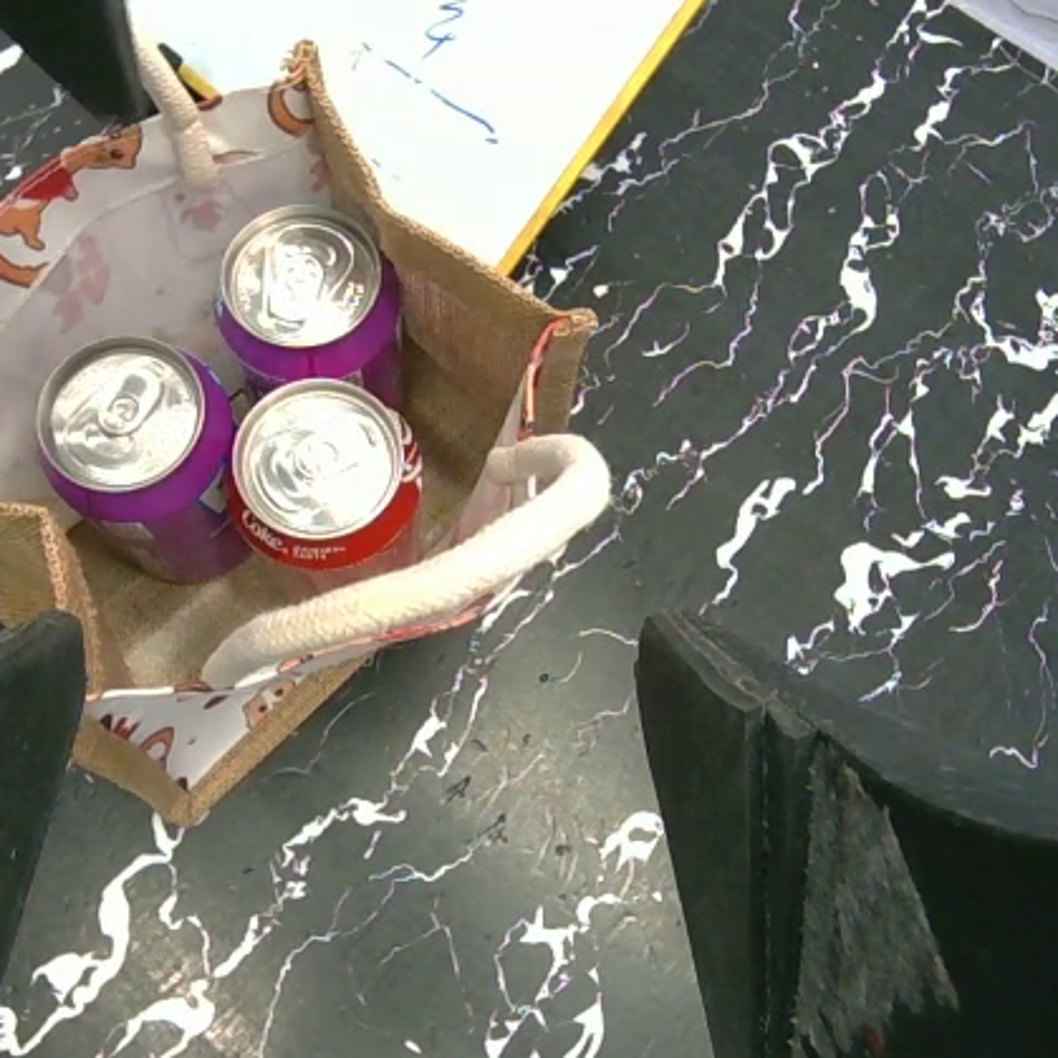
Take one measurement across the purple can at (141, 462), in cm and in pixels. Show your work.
Actual span ≈ 5.7 cm
Edges: (47, 473), (228, 452)
Apparent span = √((228 − 47)² + (473 − 452)²) = 182 px
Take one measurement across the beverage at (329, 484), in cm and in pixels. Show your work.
Actual span ≈ 6.0 cm
Edges: (231, 484), (420, 484)
Apparent span = 420 − 231 = 189 px
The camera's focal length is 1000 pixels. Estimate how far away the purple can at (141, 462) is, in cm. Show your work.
Depth = focal length × actual span ÷ apparent span = 1000 × 5.7 ÷ 182 = 31.3 cm
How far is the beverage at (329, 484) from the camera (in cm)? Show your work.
Depth = focal length × actual span ÷ apparent span = 1000 × 6.0 ÷ 189 = 31.7 cm
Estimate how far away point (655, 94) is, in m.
0.49
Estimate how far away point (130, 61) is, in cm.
23.5
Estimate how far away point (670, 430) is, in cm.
44.2
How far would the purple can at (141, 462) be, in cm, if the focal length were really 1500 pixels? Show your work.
Depth = focal length × actual span ÷ apparent span = 1500 × 5.7 ÷ 182 = 47.0 cm
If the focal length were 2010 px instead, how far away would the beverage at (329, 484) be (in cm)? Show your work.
Depth = focal length × actual span ÷ apparent span = 2010 × 6.0 ÷ 189 = 63.8 cm
